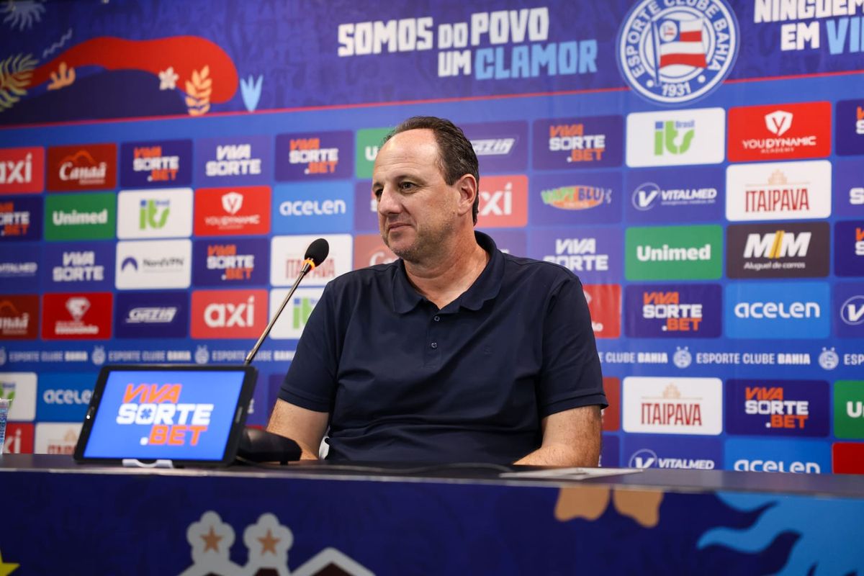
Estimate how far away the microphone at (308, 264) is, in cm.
464.1
